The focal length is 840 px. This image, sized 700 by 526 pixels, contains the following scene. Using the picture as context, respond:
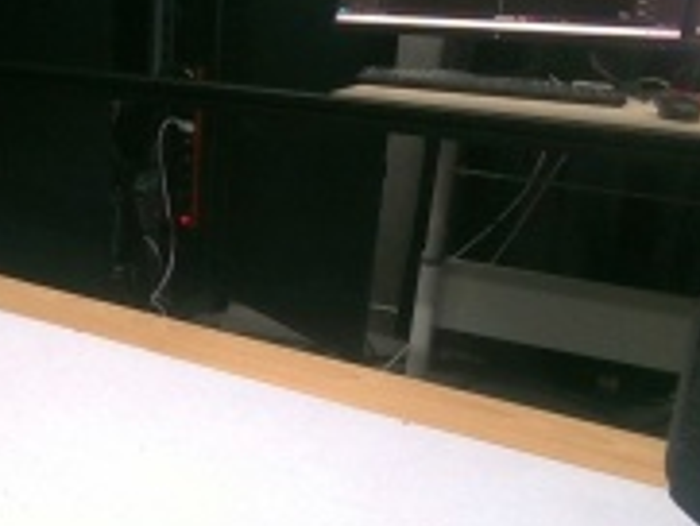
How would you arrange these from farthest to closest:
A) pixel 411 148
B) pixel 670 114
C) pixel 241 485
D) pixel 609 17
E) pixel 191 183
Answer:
pixel 191 183 → pixel 411 148 → pixel 609 17 → pixel 670 114 → pixel 241 485

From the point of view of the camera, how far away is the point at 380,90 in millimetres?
1414

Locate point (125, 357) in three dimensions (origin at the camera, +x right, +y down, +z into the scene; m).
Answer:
(-0.128, 0.054, 0.466)

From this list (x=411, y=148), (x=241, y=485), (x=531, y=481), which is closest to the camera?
(x=241, y=485)

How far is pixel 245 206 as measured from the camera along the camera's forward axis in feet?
7.86

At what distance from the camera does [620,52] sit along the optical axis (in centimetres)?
177.4

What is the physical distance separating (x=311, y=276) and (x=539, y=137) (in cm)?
123.0

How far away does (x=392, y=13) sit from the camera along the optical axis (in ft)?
5.78

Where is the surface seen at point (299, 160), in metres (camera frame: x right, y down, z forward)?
(-0.141, -0.273, 2.262)

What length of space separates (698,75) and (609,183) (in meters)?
0.38

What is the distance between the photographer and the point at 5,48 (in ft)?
5.67

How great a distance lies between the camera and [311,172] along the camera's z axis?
7.371ft

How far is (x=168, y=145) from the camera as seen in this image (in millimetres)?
2188

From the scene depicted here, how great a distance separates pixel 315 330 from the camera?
2.32 metres

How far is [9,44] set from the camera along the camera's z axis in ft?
5.66

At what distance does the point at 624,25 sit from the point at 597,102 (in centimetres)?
25.7

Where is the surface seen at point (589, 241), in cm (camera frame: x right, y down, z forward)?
(57.0, -5.1, 221.4)

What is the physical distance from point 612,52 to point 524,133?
29.20 inches

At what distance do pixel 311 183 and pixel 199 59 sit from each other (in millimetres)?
481

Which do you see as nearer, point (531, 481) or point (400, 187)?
point (531, 481)

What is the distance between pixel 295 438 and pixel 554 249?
75.43 inches

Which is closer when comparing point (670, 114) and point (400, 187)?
point (670, 114)

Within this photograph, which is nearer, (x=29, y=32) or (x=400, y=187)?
(x=29, y=32)
